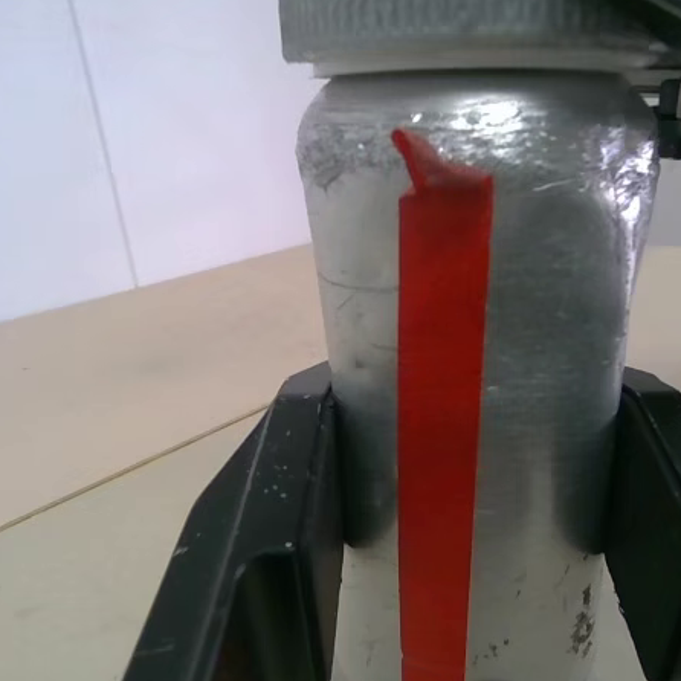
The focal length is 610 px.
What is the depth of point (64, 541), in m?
0.230
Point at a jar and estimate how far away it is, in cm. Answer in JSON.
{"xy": [475, 361], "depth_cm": 6.6}
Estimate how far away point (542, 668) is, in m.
0.087
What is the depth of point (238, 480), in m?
0.067
